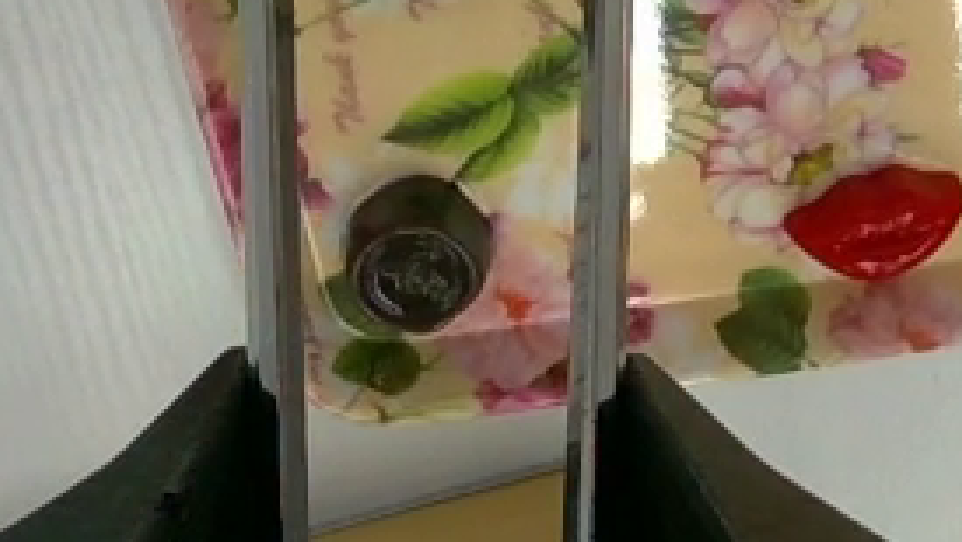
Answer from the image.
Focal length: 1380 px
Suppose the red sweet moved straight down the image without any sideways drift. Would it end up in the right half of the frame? yes
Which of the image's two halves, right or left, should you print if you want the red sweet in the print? right
